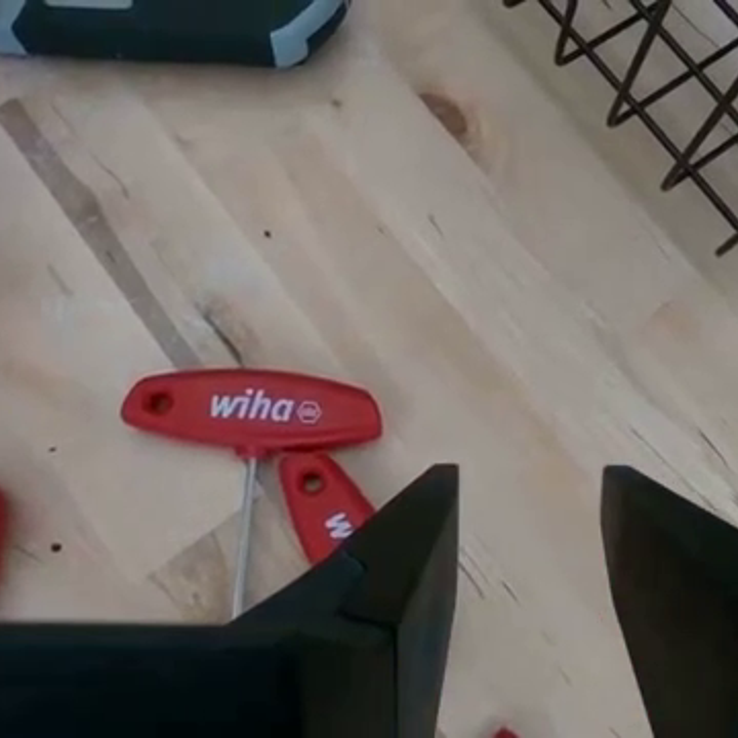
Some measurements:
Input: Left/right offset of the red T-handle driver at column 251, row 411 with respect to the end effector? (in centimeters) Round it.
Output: Left by 8cm.
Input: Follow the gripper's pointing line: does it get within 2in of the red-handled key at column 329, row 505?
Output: No.
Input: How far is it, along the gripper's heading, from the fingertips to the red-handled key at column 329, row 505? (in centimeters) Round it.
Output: 8cm.
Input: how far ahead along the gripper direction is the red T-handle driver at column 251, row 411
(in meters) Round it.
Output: 0.09m.
